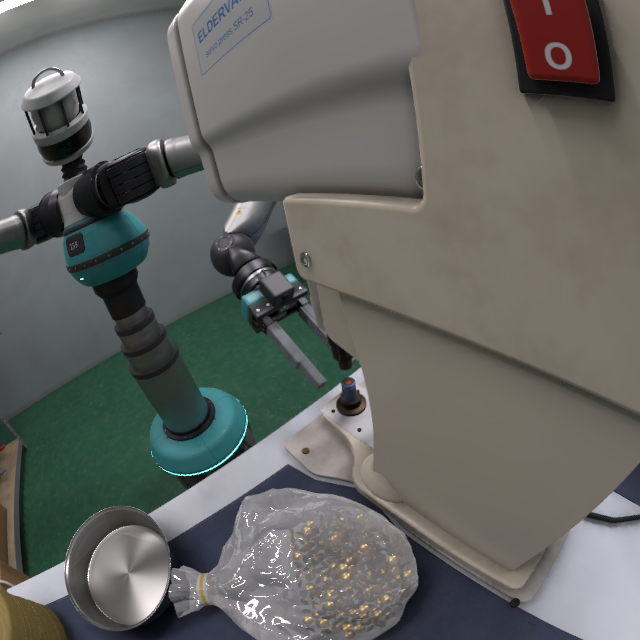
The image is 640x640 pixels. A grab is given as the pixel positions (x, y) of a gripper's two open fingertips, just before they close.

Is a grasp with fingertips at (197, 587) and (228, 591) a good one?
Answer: Yes

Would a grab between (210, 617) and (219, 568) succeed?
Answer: No

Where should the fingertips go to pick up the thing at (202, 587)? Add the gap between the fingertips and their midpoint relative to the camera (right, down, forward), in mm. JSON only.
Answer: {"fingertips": [[195, 596], [230, 601]], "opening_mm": 38, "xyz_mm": [-102, 264, 196]}

